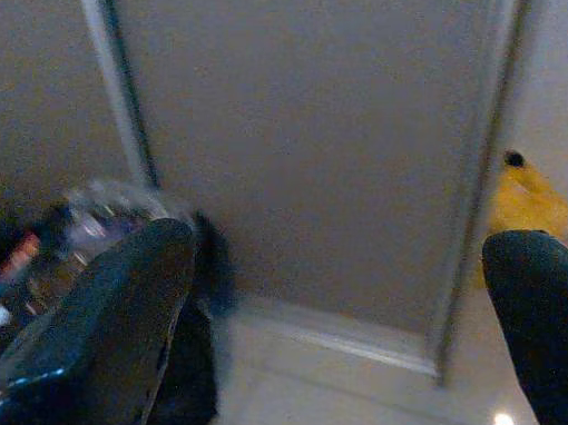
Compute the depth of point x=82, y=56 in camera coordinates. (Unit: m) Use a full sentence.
Along the camera's viewing axis, point x=82, y=56 is 0.810 metres out.
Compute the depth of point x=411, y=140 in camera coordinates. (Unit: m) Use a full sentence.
Along the camera's viewing axis, point x=411, y=140 is 0.704 metres out.
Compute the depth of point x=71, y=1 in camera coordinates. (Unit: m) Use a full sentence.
Along the camera's viewing axis, point x=71, y=1 is 0.750 metres out.
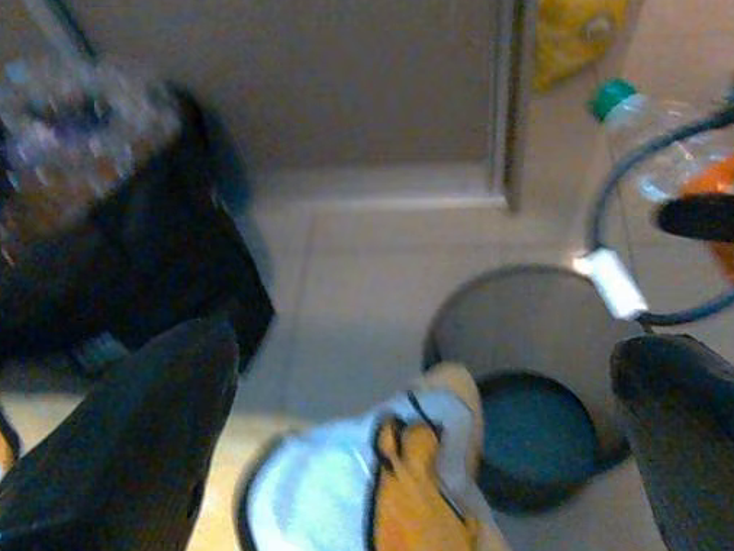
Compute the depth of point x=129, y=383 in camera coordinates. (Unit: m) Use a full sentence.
Along the camera's viewing axis, point x=129, y=383 is 0.074 metres out.
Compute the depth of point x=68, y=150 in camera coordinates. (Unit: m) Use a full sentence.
Along the camera's viewing axis, point x=68, y=150 is 0.828 metres out.
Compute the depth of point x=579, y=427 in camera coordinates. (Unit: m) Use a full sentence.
Along the camera's viewing axis, point x=579, y=427 is 0.818 metres out.
